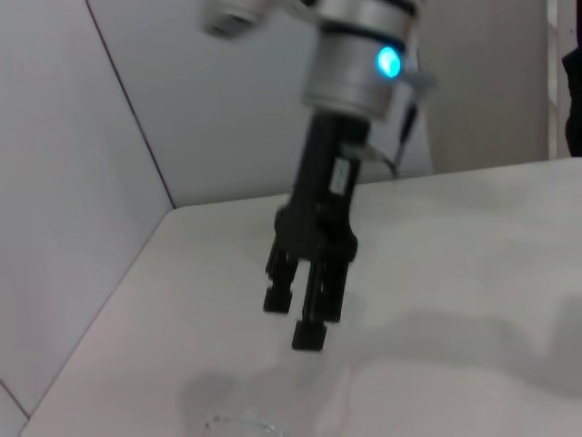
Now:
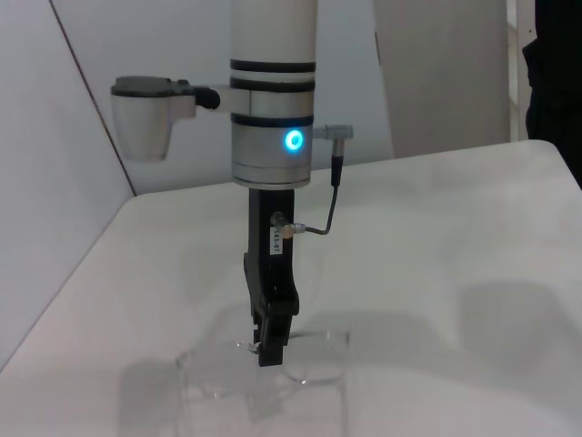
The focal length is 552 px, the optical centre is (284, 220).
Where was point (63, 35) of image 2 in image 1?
[108, 52]
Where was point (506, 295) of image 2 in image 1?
[553, 324]
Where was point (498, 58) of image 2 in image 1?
[538, 58]
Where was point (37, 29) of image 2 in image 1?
[84, 49]
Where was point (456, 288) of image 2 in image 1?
[502, 314]
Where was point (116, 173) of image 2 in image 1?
[158, 185]
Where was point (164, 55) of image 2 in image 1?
[205, 71]
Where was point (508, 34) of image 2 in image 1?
[548, 32]
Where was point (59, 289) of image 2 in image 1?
[105, 302]
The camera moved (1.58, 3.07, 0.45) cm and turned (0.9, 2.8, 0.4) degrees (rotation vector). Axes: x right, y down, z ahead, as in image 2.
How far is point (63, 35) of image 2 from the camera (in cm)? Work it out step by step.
In image 1: (108, 52)
Lens distortion: small
Without the rotation = (108, 52) rotated by (-0.9, -2.8, -0.4) degrees = (78, 60)
Disparity in y = 60 - 35 = 25 px
Pixels from centre = 60 - 220 = -160 px
Depth = (focal length × move down - pixels from centre × move ahead) / disparity = (552 × 3.07 - (-160) × 0.45) / 25 = (1694.64 - (-72)) / 25 = 1766.64 / 25 = 70.7 cm
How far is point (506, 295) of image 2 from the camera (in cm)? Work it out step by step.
In image 1: (553, 324)
Lens distortion: small
Without the rotation = (553, 324) rotated by (-0.9, -2.8, -0.4) degrees = (522, 329)
Disparity in y = 329 - 295 = 34 px
Pixels from centre = 329 - 220 = 109 px
Depth = (focal length × move down - pixels from centre × move ahead) / disparity = (552 × 3.07 - 109 × 0.45) / 34 = (1694.64 - 49.05) / 34 = 1645.59 / 34 = 48.4 cm
